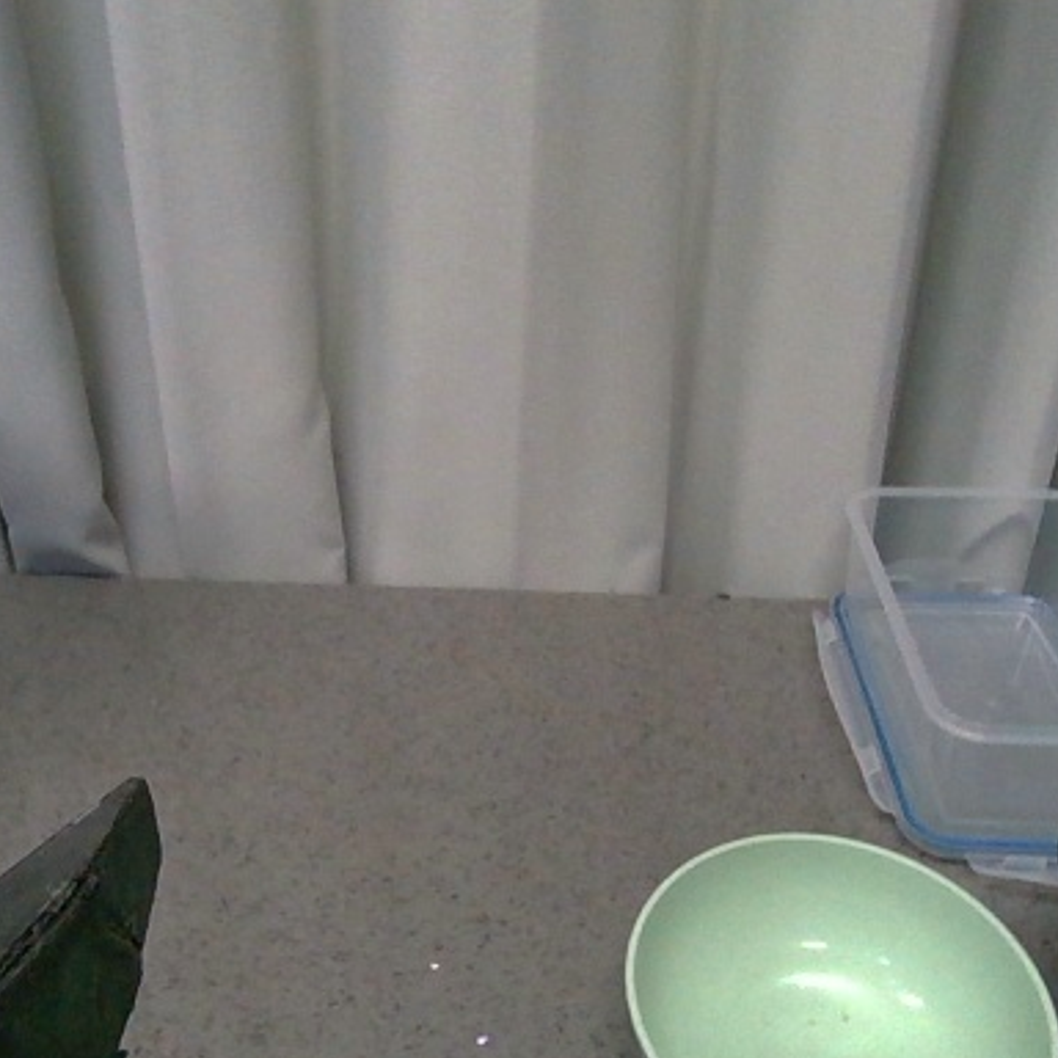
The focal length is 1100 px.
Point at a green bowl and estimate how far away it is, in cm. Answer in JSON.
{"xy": [844, 1004], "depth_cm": 40.8}
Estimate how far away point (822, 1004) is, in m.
0.409
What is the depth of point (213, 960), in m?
0.433
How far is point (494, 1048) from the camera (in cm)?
39.8
